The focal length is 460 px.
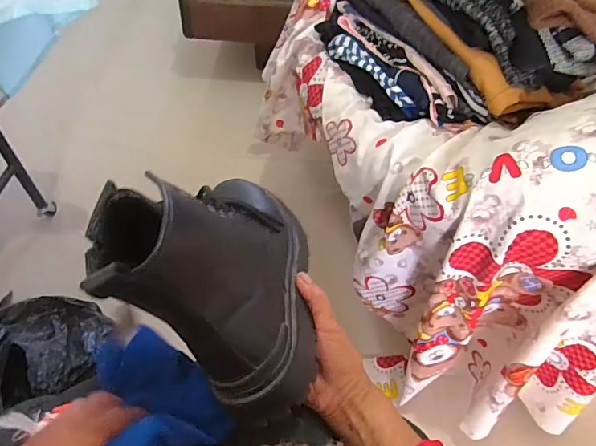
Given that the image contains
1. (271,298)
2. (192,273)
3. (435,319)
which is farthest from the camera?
(435,319)

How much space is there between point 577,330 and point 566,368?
8.6 centimetres

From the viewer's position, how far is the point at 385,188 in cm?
68.7

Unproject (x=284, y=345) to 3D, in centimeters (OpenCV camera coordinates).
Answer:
(-1.0, 9.5, 36.1)

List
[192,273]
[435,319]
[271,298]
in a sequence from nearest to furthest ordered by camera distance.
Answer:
[192,273] < [271,298] < [435,319]

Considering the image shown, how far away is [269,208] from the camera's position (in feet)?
1.634

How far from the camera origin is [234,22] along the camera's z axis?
120.9 centimetres

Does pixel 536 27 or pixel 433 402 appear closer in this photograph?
pixel 536 27

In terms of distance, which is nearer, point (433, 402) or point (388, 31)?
point (388, 31)

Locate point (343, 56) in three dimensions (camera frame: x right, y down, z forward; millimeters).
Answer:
(74, -273, 759)

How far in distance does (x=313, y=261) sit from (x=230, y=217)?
808 mm

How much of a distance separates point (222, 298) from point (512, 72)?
19.69 inches

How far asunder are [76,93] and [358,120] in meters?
0.926

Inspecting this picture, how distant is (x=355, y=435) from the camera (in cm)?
38.2

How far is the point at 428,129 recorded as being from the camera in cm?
67.8

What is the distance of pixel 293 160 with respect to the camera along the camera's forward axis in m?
1.153

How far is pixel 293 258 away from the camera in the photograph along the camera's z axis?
0.452 meters

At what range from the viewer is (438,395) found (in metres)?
0.868

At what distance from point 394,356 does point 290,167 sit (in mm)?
519

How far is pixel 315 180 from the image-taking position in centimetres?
114.5

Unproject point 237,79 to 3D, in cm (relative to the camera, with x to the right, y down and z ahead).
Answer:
(-19.4, -45.8, 147.9)

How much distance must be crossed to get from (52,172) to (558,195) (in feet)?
3.371

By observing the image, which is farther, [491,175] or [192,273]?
[491,175]
